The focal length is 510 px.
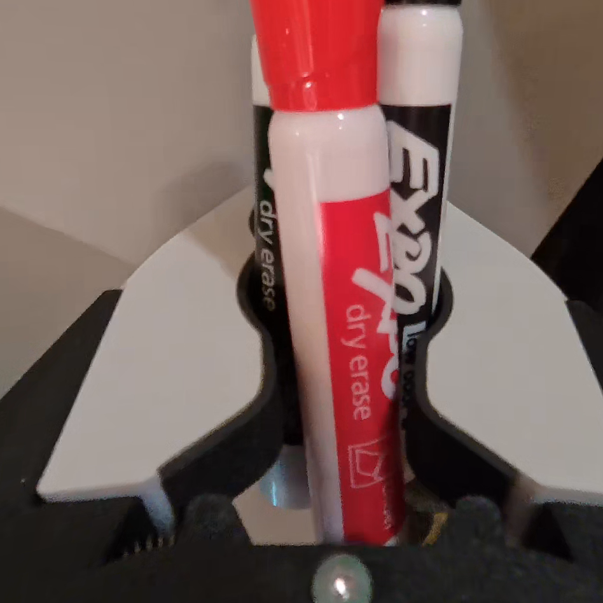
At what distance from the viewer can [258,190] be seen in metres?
0.083

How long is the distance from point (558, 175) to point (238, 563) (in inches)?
5.62

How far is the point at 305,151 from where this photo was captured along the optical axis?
0.065 m

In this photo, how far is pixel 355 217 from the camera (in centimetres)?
7.0

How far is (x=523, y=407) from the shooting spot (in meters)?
0.072

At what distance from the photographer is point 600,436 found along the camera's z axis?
68mm

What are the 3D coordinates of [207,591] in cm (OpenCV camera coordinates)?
(-0.8, 2.7, 5.5)

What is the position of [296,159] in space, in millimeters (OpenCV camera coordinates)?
(0, -19, 66)

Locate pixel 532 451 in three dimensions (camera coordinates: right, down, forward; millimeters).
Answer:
(31, 19, 67)

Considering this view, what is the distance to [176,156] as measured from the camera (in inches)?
5.51

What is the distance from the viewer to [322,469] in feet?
0.303

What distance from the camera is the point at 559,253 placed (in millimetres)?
216

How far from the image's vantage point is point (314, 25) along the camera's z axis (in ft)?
0.191
